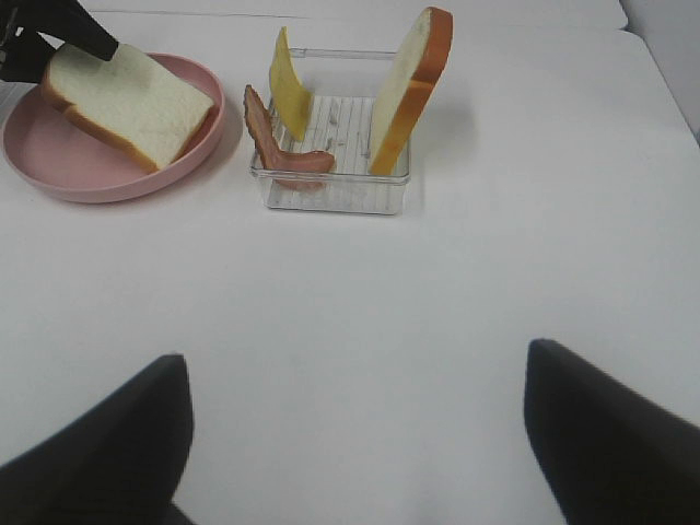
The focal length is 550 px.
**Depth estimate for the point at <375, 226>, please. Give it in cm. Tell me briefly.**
47.0 cm.

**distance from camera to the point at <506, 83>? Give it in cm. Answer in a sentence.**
I'd estimate 60.3 cm.

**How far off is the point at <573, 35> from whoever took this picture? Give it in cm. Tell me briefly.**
Looks like 66.3 cm.

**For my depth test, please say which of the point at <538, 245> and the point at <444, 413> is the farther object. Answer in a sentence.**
I think the point at <538, 245>.

